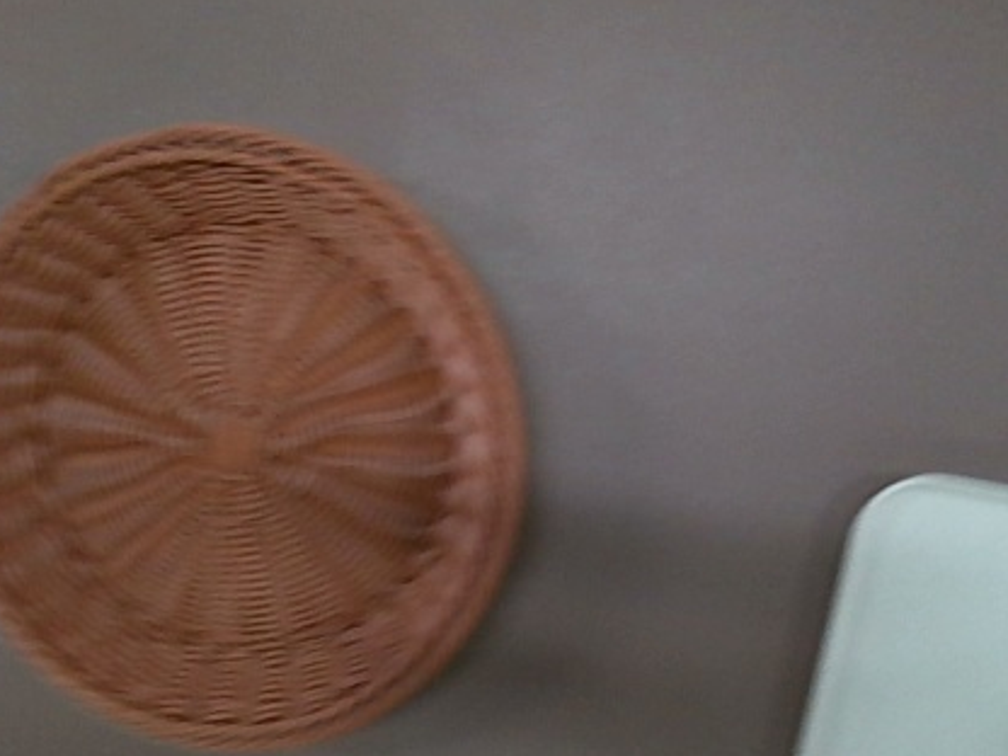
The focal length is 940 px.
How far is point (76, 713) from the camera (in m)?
0.528
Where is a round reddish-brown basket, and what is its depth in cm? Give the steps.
Location: (231, 422)
Endpoints: (228, 129), (228, 747)
Size in the image = 747 − 129 = 618 px
Actual size ≈ 29.0 cm
Depth = focal length × actual size / size in the image = 940 × 29.0 / 618 = 44.1 cm
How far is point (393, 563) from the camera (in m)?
0.481
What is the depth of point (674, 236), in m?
0.448
